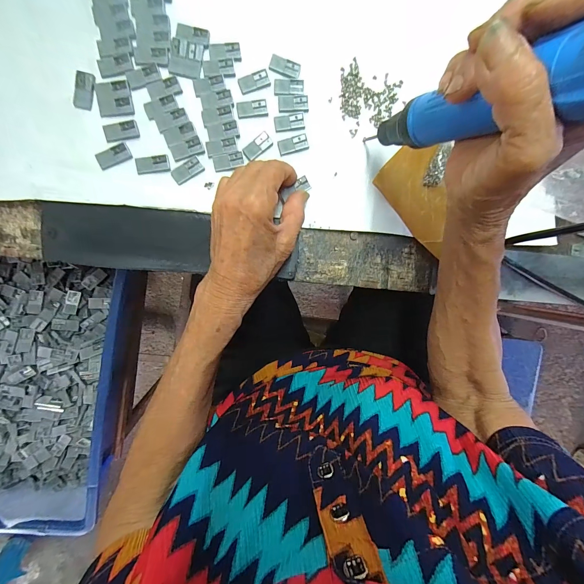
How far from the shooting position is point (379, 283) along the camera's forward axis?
0.295m

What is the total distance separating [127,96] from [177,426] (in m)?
0.278

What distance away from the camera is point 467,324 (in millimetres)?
239

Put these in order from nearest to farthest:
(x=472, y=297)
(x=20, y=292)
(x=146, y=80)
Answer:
(x=472, y=297) → (x=146, y=80) → (x=20, y=292)

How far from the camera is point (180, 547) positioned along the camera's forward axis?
0.585 ft

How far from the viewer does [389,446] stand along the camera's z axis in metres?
0.217

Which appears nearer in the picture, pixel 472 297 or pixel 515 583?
pixel 515 583

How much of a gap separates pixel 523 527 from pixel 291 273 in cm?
22.5

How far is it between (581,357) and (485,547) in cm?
139.4

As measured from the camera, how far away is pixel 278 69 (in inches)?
10.46

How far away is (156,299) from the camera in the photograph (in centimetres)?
49.1

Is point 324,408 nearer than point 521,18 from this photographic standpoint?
No

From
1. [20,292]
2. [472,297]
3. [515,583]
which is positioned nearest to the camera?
[515,583]

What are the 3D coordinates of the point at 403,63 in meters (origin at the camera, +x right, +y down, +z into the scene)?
(0.106, -0.218, 0.280)

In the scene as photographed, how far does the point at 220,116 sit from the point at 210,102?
15mm

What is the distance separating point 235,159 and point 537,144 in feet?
0.707

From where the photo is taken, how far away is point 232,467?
0.762ft

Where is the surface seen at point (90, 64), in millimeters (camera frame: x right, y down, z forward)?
(-167, -189, 244)

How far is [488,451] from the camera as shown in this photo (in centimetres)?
20.6

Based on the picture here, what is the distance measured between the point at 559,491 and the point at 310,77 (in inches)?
14.21

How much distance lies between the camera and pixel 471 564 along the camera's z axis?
154mm

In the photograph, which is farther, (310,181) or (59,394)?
(59,394)

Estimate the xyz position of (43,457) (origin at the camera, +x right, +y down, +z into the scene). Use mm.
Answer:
(-329, 220, 389)
